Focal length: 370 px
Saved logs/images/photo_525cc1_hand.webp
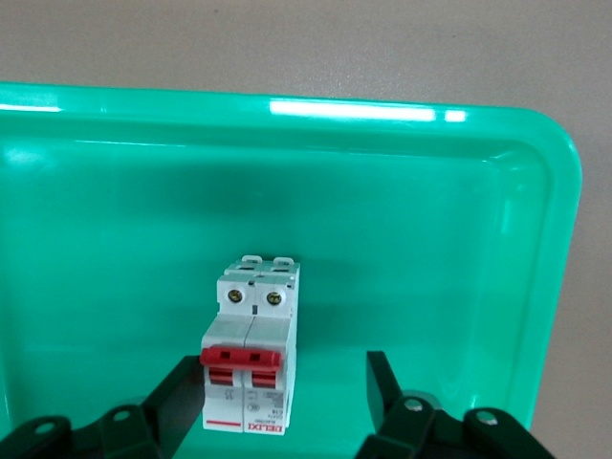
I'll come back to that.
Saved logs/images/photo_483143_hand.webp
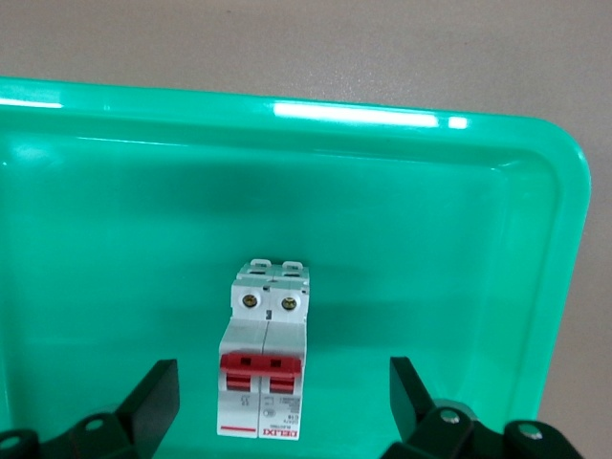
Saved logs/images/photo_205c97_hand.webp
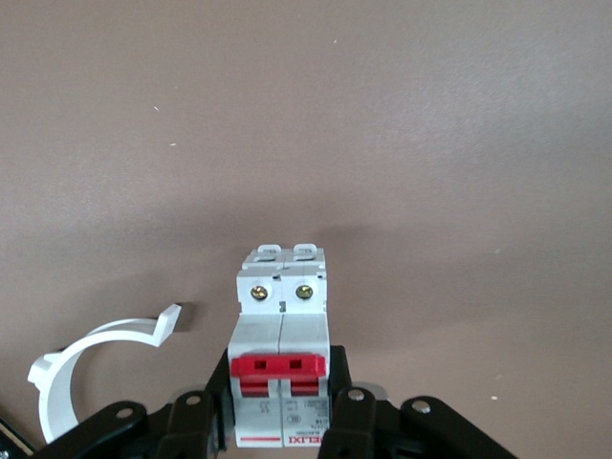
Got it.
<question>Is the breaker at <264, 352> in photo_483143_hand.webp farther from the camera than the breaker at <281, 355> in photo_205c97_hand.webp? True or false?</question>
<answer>true</answer>
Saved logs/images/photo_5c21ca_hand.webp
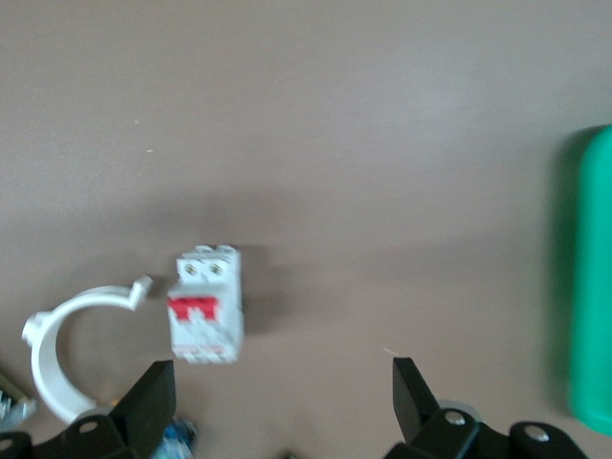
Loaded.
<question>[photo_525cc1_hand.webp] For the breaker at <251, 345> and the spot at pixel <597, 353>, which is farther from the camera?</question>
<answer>the spot at pixel <597, 353></answer>
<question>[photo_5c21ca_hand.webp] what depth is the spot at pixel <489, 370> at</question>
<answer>329 mm</answer>
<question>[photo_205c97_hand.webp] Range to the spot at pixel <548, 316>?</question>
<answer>230 mm</answer>
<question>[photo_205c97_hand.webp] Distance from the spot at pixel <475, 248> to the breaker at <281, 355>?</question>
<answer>152 mm</answer>
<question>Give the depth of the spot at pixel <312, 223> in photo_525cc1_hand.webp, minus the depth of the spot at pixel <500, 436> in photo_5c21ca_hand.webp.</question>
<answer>102 mm</answer>
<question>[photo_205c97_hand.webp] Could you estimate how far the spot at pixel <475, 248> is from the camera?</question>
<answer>226 mm</answer>
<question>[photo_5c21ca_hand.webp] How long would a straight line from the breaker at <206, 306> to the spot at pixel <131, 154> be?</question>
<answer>138 mm</answer>
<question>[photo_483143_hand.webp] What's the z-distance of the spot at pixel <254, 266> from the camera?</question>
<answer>203 mm</answer>
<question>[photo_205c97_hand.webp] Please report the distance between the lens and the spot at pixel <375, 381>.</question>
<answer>244 mm</answer>
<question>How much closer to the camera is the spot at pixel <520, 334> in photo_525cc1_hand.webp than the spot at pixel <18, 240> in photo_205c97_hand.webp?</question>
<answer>51 mm</answer>
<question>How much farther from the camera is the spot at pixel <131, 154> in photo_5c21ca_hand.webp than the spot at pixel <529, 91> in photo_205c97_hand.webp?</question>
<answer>78 mm</answer>
